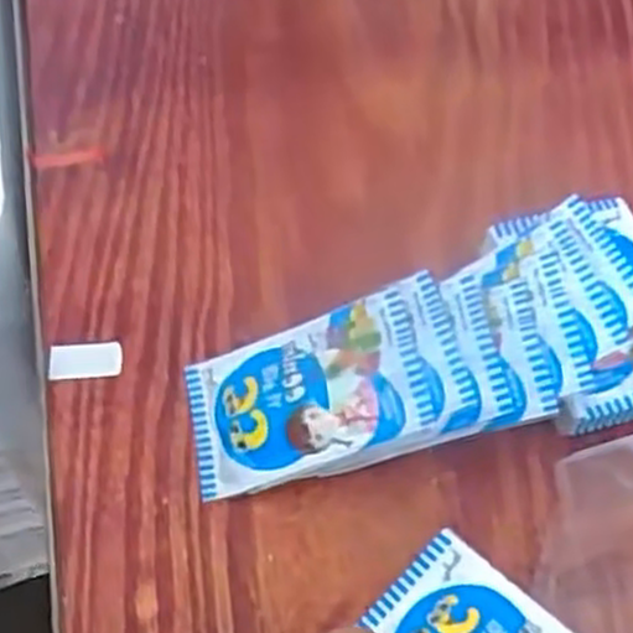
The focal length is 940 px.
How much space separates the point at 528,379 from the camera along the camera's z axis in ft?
1.265

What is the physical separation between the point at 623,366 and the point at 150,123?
0.884 feet

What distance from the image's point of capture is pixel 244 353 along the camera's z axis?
419mm

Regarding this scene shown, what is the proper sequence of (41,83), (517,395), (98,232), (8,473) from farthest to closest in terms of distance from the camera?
(8,473) → (41,83) → (98,232) → (517,395)

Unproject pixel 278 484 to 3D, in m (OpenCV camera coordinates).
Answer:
(-0.016, 0.072, 0.396)

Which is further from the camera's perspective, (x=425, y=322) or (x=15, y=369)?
(x=15, y=369)

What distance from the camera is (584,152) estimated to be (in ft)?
1.640

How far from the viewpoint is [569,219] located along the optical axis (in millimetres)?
419

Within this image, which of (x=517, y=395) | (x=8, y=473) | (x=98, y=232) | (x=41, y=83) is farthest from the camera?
(x=8, y=473)

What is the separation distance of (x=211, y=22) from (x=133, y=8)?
1.82 inches

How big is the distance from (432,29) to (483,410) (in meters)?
0.257

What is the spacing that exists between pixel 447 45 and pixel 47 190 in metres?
0.233

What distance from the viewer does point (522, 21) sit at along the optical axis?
1.799ft

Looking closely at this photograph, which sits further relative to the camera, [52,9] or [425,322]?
[52,9]

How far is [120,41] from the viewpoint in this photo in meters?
0.541

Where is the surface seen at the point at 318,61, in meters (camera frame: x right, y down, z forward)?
(0.001, -0.139, 0.532)

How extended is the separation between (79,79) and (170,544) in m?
0.271

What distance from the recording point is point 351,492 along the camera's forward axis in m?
0.399

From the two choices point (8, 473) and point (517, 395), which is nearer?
point (517, 395)

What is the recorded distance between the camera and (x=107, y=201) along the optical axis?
1.571ft

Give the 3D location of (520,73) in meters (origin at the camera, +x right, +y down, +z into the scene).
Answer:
(0.111, -0.131, 0.529)

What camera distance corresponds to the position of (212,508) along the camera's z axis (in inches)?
15.56

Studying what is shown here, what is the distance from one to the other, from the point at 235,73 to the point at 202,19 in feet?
0.149
